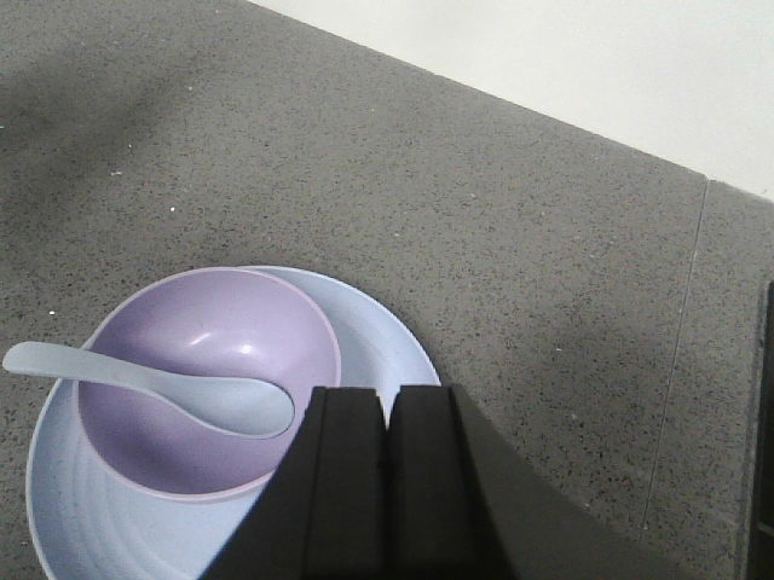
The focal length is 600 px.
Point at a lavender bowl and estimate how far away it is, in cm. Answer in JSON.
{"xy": [211, 320], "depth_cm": 36.5}
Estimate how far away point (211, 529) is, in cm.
31.8
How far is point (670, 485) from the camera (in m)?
0.373
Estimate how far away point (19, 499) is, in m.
0.321
